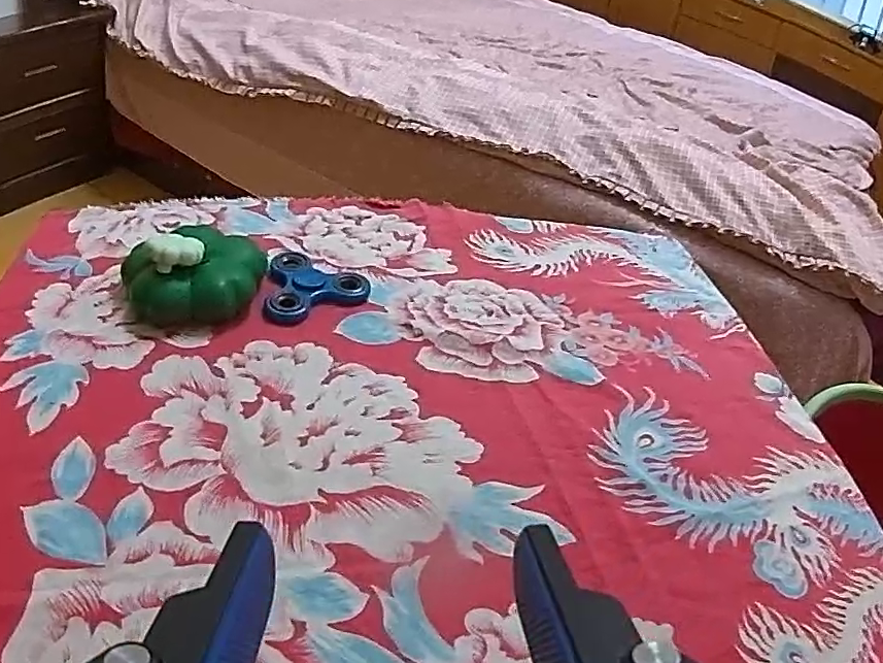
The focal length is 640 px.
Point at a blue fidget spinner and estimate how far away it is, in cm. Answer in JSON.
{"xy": [303, 287], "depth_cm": 40.1}
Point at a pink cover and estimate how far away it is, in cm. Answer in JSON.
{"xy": [308, 17], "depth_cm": 138.3}
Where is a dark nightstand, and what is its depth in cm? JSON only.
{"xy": [28, 81], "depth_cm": 133.3}
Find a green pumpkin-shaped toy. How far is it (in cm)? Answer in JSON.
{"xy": [182, 277], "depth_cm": 36.3}
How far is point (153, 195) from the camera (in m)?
1.581
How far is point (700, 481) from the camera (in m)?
0.324
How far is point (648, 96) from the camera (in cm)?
123.2
